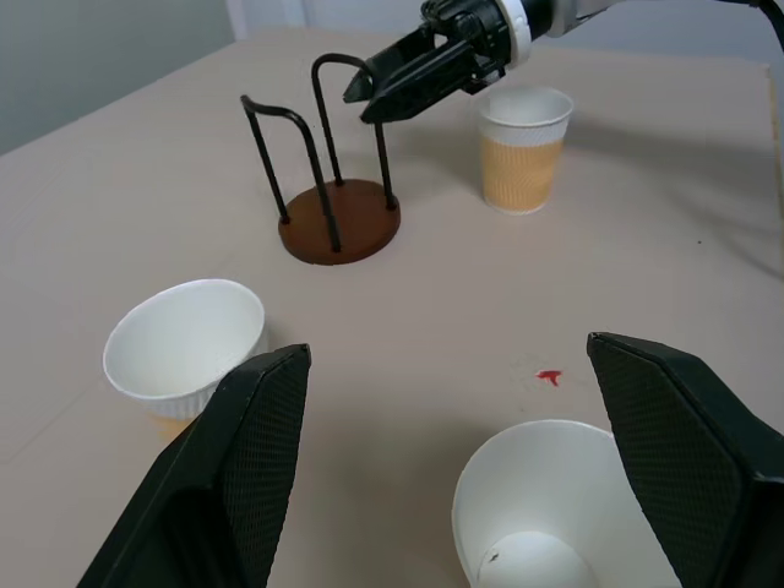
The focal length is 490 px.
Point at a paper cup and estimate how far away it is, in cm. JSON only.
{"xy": [527, 168], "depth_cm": 36.3}
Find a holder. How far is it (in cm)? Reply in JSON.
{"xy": [341, 221], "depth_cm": 38.9}
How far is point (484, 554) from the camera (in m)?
0.206
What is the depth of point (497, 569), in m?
0.205
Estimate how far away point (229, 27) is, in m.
0.845
